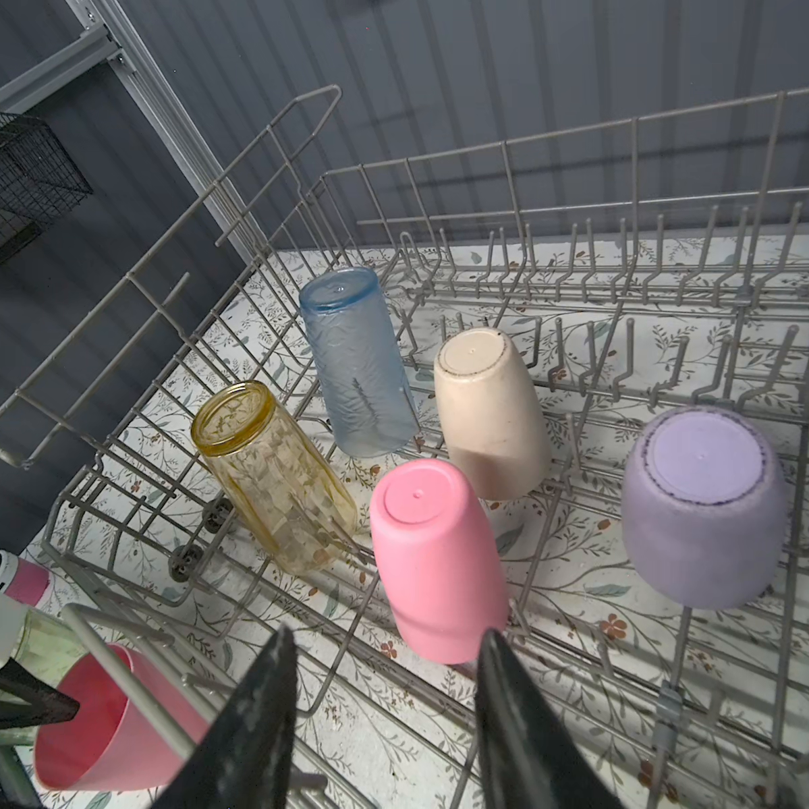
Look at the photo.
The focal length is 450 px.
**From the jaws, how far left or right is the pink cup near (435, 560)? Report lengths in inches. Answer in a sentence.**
The off-center distance of the pink cup near (435, 560) from the gripper centerline is 1.1 in right.

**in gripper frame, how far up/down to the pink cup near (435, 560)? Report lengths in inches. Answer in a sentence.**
The up/down offset of the pink cup near (435, 560) from the tool axis, in the tool frame, is 3.8 in down.

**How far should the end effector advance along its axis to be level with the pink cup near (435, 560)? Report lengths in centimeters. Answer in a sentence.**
The approach depth from the fingertips to the pink cup near (435, 560) is about 11.7 cm.

